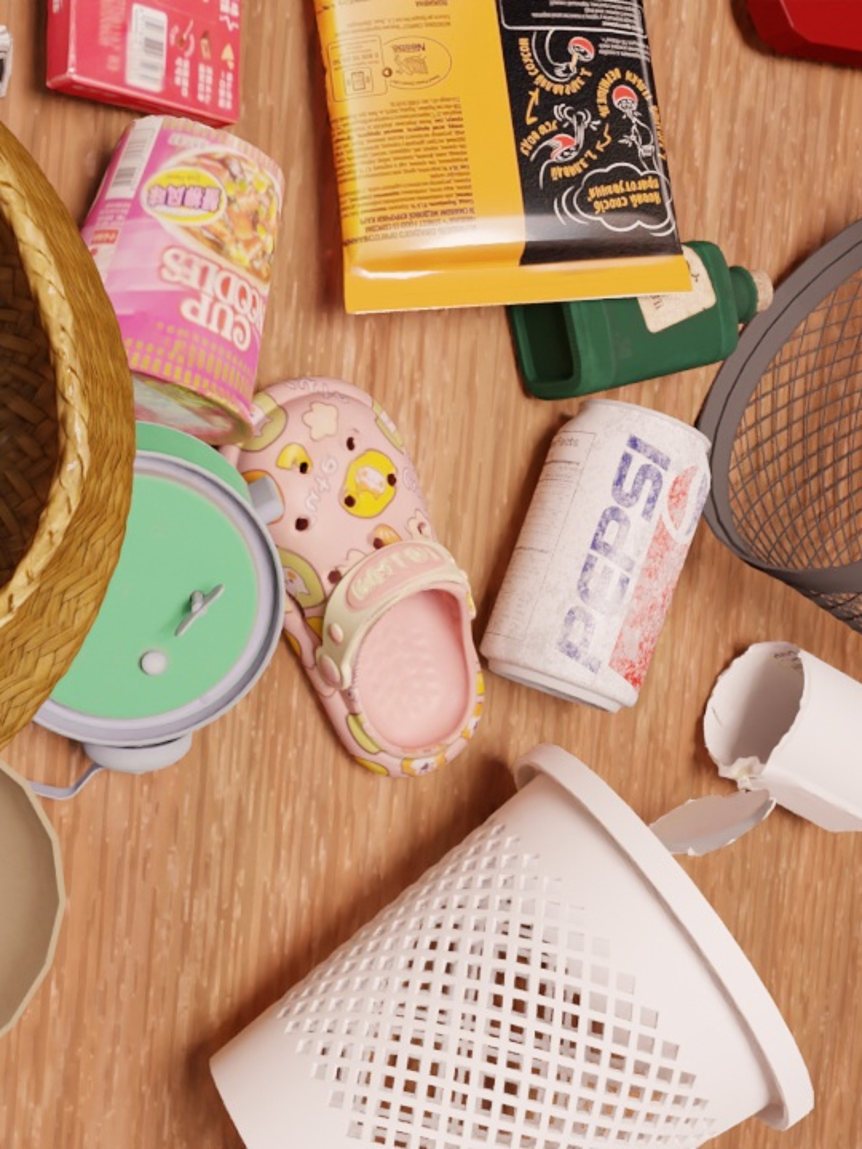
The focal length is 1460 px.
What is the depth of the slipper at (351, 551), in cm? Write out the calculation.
Edge pixels: (273, 384), (448, 761)
Real size across the line of sight ≈ 18.5 cm
Apparent size = √((448 − 273)² + (761 − 384)²) = 416 px
Distance from the camera = focal length × real size ÷ apparent size = 1460 × 18.5 ÷ 416 = 64.9 cm
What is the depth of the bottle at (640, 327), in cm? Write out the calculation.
Edge pixels: (517, 370), (768, 281)
Real size across the line of sight ≈ 13.0 cm
Apparent size = √((768 − 517)² + (370 − 281)²) = 266 px
Distance from the camera = focal length × real size ÷ apparent size = 1460 × 13.0 ÷ 266 = 71.4 cm
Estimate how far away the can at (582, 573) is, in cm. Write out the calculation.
Edge pixels: (649, 408), (552, 693)
Real size across the line of sight ≈ 14.4 cm
Apparent size = √((649 − 552)² + (693 − 408)²) = 301 px
Distance from the camera = focal length × real size ÷ apparent size = 1460 × 14.4 ÷ 301 = 69.8 cm
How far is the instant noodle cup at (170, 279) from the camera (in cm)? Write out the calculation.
Edge pixels: (193, 120), (152, 422)
Real size across the line of sight ≈ 12.4 cm
Apparent size = √((193 − 152)² + (422 − 120)²) = 305 px
Distance from the camera = focal length × real size ÷ apparent size = 1460 × 12.4 ÷ 305 = 59.4 cm
